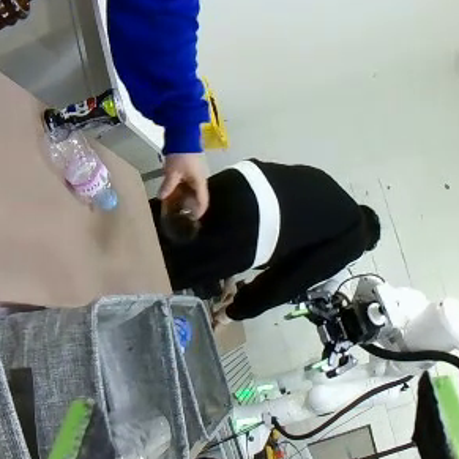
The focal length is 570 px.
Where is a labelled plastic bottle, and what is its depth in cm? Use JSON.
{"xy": [84, 172], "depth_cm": 77.9}
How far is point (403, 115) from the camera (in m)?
3.65
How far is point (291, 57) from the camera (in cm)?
309.1
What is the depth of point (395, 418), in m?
3.38
